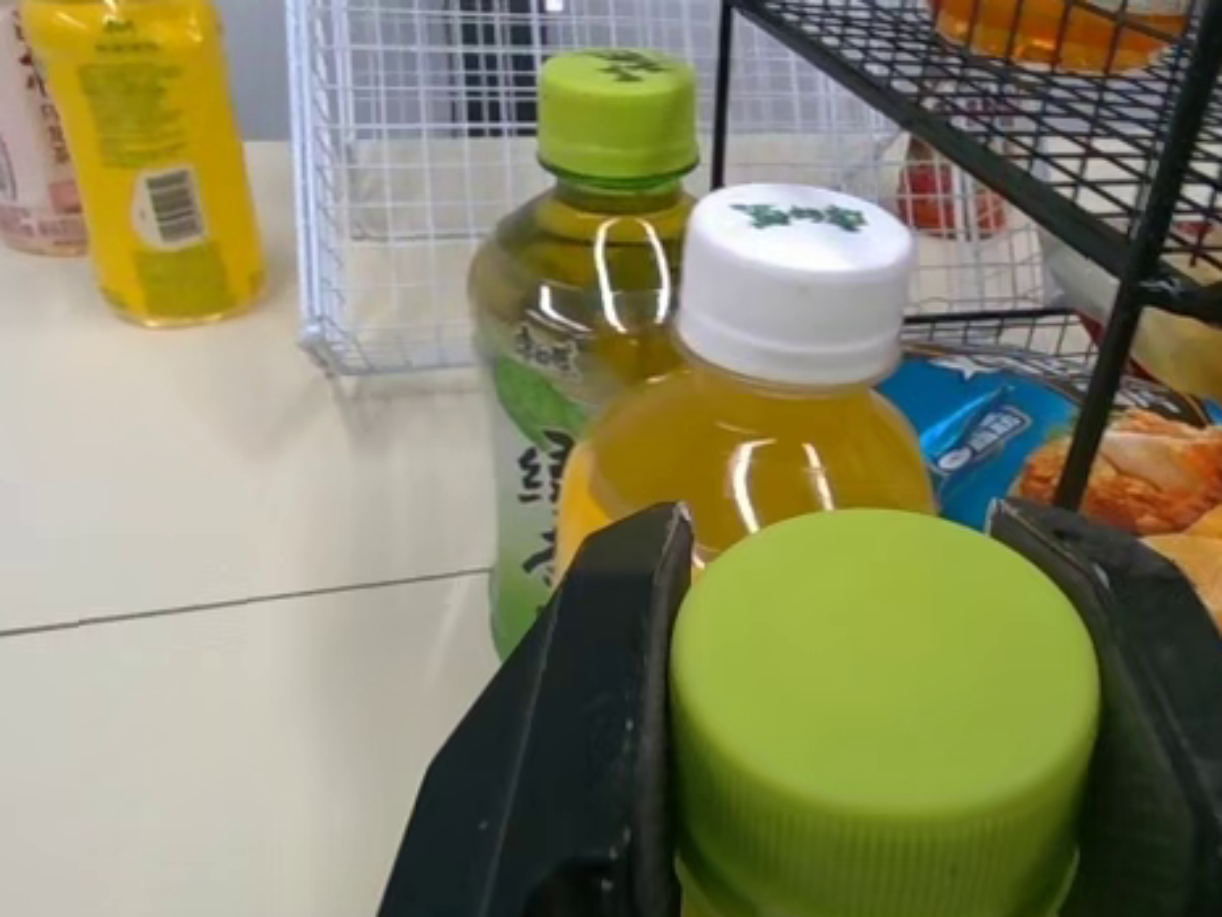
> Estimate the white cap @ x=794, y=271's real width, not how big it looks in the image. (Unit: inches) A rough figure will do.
roughly 1 inch
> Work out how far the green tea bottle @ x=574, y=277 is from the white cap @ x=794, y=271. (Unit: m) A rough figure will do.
roughly 0.09 metres
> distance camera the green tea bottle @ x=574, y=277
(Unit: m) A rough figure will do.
roughly 0.20 metres
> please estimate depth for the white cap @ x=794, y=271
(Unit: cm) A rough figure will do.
roughly 12 centimetres
